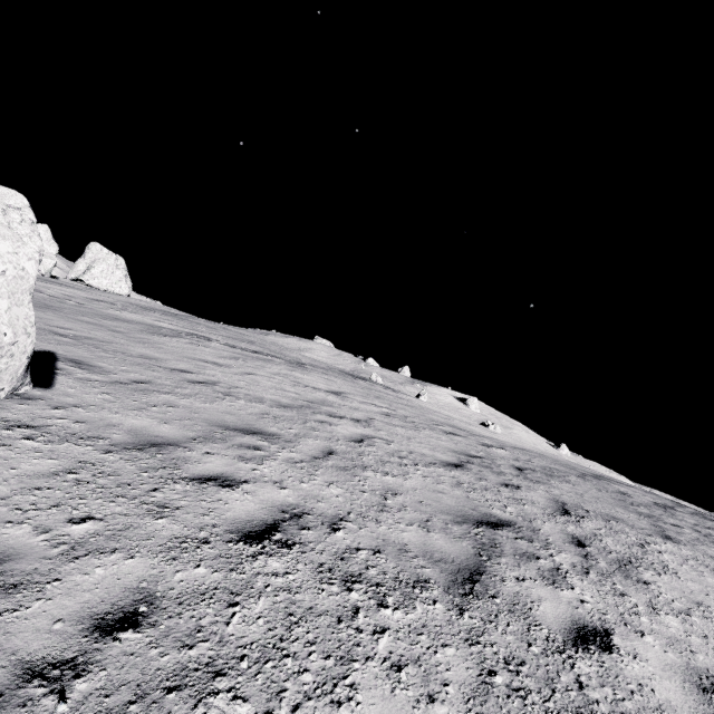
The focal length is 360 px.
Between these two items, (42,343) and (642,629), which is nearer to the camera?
(642,629)

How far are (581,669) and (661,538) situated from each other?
5.44 m

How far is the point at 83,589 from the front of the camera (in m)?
2.36

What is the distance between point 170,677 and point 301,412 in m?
6.66

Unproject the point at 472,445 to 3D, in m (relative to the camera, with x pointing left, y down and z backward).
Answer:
(-3.51, 2.69, -10.84)

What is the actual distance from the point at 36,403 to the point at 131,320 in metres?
12.2

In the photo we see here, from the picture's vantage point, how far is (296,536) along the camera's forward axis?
3643 millimetres

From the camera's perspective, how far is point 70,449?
3.99 meters

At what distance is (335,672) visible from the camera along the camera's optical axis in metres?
2.32

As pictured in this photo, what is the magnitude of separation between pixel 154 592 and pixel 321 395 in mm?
9014

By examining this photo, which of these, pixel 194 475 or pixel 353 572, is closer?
pixel 353 572

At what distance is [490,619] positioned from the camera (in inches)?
128

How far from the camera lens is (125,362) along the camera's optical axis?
331 inches

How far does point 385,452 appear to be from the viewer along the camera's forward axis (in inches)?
289

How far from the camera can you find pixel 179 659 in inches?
82.7

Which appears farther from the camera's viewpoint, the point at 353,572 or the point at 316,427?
the point at 316,427

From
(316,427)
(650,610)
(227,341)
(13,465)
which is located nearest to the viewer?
(13,465)

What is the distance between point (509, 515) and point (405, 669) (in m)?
3.93

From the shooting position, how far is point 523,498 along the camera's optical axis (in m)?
6.85

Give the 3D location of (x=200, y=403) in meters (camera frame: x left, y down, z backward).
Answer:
(3.06, 0.90, -6.97)

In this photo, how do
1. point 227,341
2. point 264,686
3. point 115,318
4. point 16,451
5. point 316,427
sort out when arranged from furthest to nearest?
point 227,341, point 115,318, point 316,427, point 16,451, point 264,686

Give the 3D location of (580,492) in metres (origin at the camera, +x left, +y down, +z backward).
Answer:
(-5.47, 3.31, -8.73)

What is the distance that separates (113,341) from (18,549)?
920 centimetres
